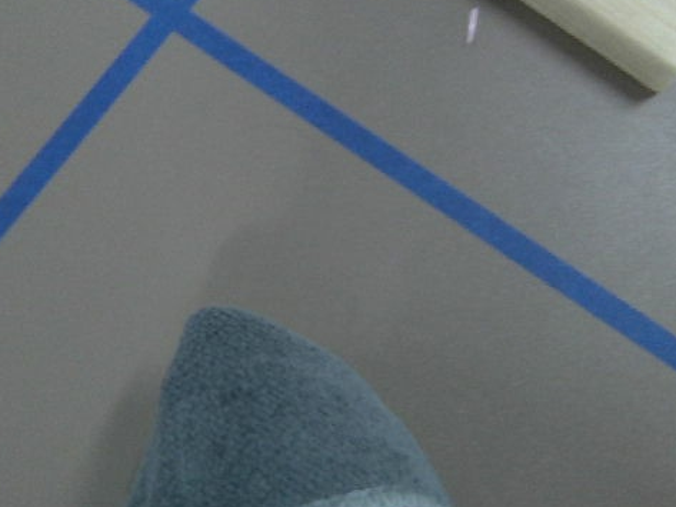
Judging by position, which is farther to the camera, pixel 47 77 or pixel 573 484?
pixel 47 77

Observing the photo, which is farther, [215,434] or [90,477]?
[90,477]

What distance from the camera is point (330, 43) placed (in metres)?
0.24

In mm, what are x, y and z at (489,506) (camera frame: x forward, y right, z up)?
(216, 50, -84)

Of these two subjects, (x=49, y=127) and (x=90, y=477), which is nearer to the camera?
(x=90, y=477)

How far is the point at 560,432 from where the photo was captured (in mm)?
219

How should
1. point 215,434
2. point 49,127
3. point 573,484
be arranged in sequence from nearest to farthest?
1. point 215,434
2. point 573,484
3. point 49,127

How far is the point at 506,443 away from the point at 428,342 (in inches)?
1.68

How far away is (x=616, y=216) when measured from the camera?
0.760 ft

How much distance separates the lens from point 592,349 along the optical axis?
0.22 meters

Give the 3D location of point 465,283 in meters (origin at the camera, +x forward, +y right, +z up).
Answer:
(0.229, 0.044, -0.010)

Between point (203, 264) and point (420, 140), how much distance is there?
8.9cm

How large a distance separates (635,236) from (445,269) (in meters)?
0.07

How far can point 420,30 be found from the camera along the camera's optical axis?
0.805 feet

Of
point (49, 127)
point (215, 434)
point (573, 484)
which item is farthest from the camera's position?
point (49, 127)

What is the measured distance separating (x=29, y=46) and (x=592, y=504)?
0.26 meters

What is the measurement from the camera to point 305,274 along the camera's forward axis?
231 mm

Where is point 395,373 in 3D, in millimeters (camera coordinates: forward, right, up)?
(224, 20, -41)

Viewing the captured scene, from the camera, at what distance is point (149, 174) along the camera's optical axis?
238 millimetres

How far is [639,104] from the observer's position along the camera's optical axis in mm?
238

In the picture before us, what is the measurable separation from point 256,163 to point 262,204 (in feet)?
0.05

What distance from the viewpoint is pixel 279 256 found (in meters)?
0.23

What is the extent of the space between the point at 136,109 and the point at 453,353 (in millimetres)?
143
